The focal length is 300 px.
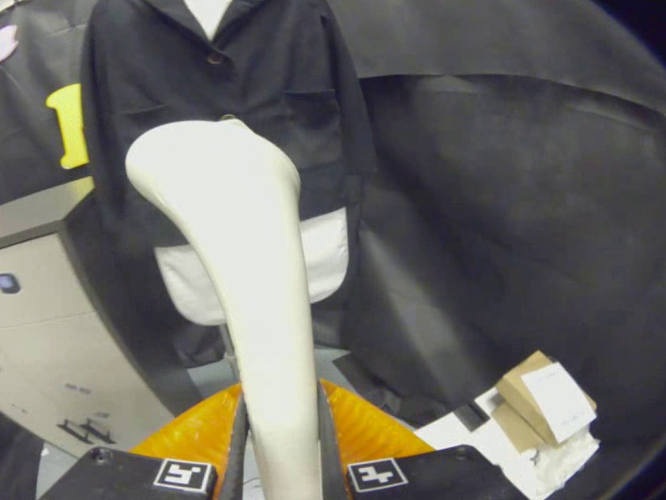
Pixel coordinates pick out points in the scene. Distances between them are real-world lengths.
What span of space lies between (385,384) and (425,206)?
819mm

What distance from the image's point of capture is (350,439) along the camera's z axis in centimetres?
8.5

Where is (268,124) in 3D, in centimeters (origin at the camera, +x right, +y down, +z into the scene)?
(-8.0, -19.4, 36.8)

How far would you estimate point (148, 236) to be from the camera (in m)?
0.378

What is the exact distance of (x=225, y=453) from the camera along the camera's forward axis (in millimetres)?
71

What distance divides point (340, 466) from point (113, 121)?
46.2 centimetres

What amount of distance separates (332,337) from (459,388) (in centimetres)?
69.7

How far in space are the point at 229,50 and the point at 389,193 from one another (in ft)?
2.060

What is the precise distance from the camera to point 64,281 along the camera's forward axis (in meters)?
0.248

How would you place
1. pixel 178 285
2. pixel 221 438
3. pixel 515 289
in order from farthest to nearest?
pixel 515 289 > pixel 178 285 > pixel 221 438

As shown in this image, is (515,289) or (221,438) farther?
(515,289)

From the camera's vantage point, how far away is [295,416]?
0.334ft

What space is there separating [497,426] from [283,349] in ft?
1.933

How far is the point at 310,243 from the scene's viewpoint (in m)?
0.471

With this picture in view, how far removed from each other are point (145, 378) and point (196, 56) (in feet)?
1.835

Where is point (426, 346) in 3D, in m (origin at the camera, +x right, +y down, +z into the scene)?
(0.307, 0.345, 0.888)

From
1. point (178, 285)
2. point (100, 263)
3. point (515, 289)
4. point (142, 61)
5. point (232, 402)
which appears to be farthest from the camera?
point (515, 289)

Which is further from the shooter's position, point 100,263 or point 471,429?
point 471,429

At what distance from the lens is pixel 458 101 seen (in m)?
0.518

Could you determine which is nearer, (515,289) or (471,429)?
(471,429)

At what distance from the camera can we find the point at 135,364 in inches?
14.14

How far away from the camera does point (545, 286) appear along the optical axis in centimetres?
51.4

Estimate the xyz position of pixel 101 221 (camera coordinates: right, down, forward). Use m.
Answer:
(-0.343, -0.055, 0.355)
